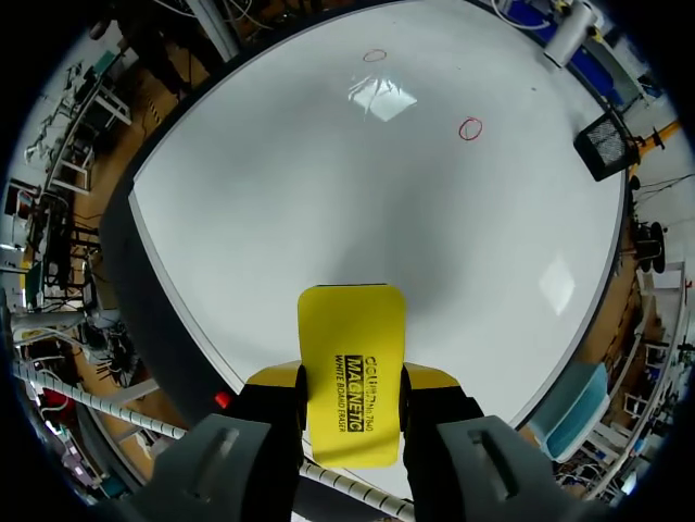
- the surface at (290, 269) depth from viewpoint: 18 cm
- the surface at (344, 228) z distance from camera: 18 cm
- measured depth of the surface at (330, 204): 19 cm
- the surface at (292, 272) z-depth: 18 cm
- depth reading for the surface at (286, 149): 19 cm
- the surface at (397, 245) z-depth: 18 cm
- the surface at (500, 165) observed depth: 18 cm
